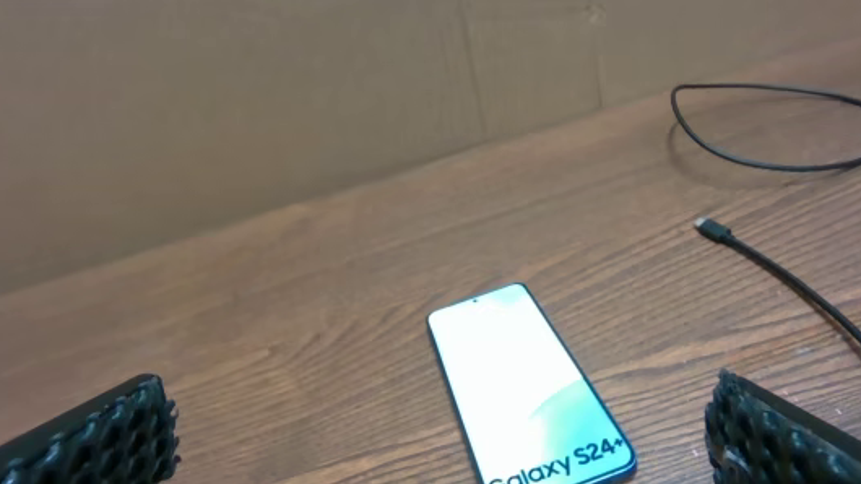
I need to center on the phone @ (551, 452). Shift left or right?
I'd say right.

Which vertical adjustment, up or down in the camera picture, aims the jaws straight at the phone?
Should be down.

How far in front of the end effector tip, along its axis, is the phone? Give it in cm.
Something like 11.3 cm.

